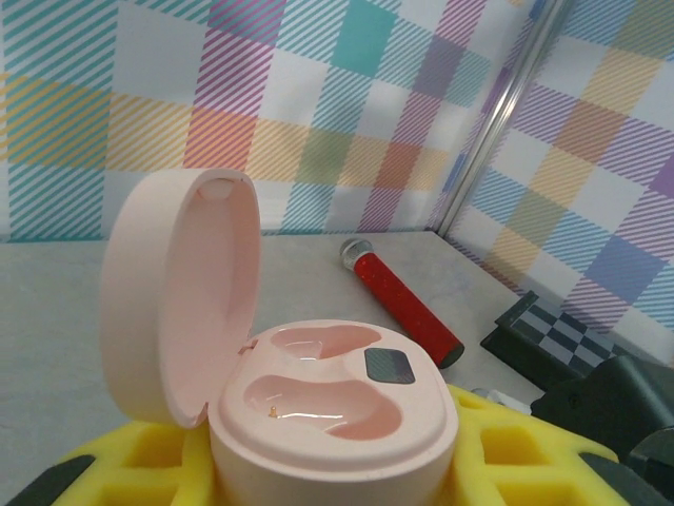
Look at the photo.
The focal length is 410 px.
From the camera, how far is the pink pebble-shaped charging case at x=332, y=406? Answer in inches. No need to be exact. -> 3 inches
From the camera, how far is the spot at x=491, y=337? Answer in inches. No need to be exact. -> 22 inches
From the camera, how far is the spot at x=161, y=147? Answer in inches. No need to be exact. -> 19 inches
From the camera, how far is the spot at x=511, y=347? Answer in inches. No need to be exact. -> 21 inches
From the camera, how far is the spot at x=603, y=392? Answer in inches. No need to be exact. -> 6 inches
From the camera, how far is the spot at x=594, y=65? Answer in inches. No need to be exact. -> 28 inches
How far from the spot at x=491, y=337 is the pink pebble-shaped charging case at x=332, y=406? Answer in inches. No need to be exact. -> 22 inches
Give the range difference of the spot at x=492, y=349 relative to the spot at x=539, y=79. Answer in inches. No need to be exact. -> -9 inches
